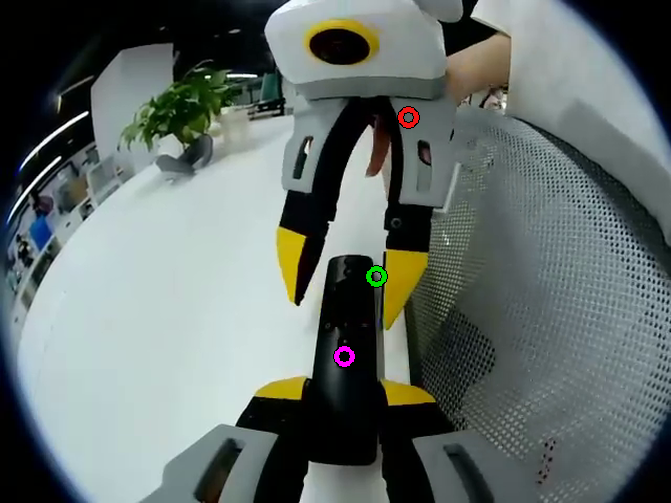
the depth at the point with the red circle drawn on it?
around 9.4 centimetres
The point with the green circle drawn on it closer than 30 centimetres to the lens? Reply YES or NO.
YES
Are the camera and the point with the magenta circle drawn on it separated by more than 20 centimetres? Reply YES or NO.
NO
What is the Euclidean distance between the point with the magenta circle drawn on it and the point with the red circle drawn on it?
around 14.0 centimetres
